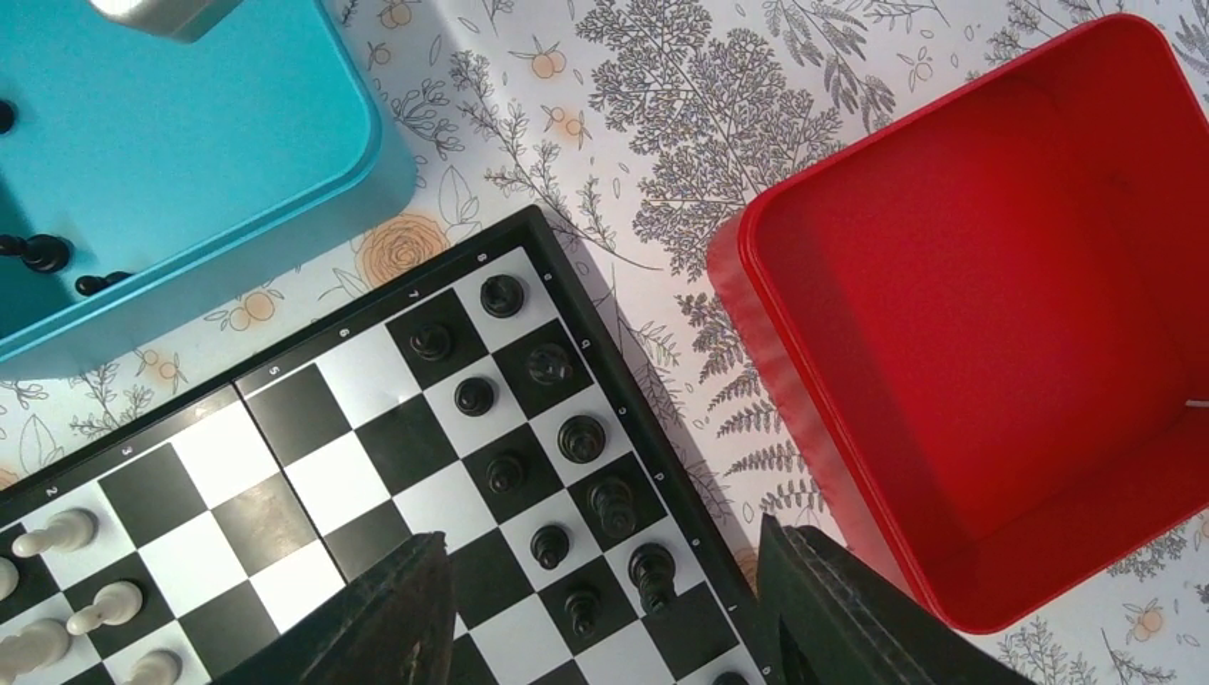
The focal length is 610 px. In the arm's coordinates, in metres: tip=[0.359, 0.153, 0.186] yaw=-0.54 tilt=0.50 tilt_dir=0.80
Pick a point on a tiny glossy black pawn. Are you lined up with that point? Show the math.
Tiny glossy black pawn: at (472, 393)
Spot straight below the gripper: (577, 450)
Gap right in the picture ≈ -0.042 m
Gap up in the picture ≈ 0.024 m
Picture right, in the arm's axes = (cos(yaw), sin(yaw)) = (cos(-0.54), sin(-0.54)) = (0.858, -0.514)
Picture up, in the arm's axes = (-sin(yaw), cos(yaw)) = (0.514, 0.858)
Move = gap right * picture right + gap up * picture up = -0.042 * (0.858, -0.514) + 0.024 * (0.514, 0.858) = (-0.024, 0.042) m
Target = tip + move = (0.359, 0.153) + (-0.024, 0.042) = (0.335, 0.195) m
Distance to move = sqrt((-0.024)^2 + 0.042^2) = 0.048 m
Lined up (within 0.02 m)? 0.048 >= 0.02, so no
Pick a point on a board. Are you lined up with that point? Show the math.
Board: at (254, 493)
Spot straight below the gripper: (577, 450)
Gap right in the picture ≈ -0.129 m
Gap up in the picture ≈ -0.016 m
Picture right, in the arm's axes = (cos(yaw), sin(yaw)) = (cos(-0.54), sin(-0.54)) = (0.858, -0.514)
Picture up, in the arm's axes = (-sin(yaw), cos(yaw)) = (0.514, 0.858)
Move = gap right * picture right + gap up * picture up = -0.129 * (0.858, -0.514) + (-0.016) * (0.514, 0.858) = (-0.119, 0.053) m
Target = tip + move = (0.359, 0.153) + (-0.119, 0.053) = (0.240, 0.206) m
Distance to move = sqrt((-0.119)^2 + 0.053^2) = 0.130 m
Lined up (within 0.02 m)? 0.130 >= 0.02, so no
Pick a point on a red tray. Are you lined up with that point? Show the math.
Red tray: at (958, 278)
Spot straight below the gripper: (577, 450)
Gap right in the picture ≈ 0.177 m
Gap up in the picture ≈ 0.073 m
Picture right, in the arm's axes = (cos(yaw), sin(yaw)) = (cos(-0.54), sin(-0.54)) = (0.858, -0.514)
Picture up, in the arm's axes = (-sin(yaw), cos(yaw)) = (0.514, 0.858)
Move = gap right * picture right + gap up * picture up = 0.177 * (0.858, -0.514) + 0.073 * (0.514, 0.858) = (0.189, -0.028) m
Target = tip + move = (0.359, 0.153) + (0.189, -0.028) = (0.548, 0.125) m
Distance to move = sqrt(0.189^2 + (-0.028)^2) = 0.191 m
Lined up (within 0.02 m)? 0.191 >= 0.02, so no
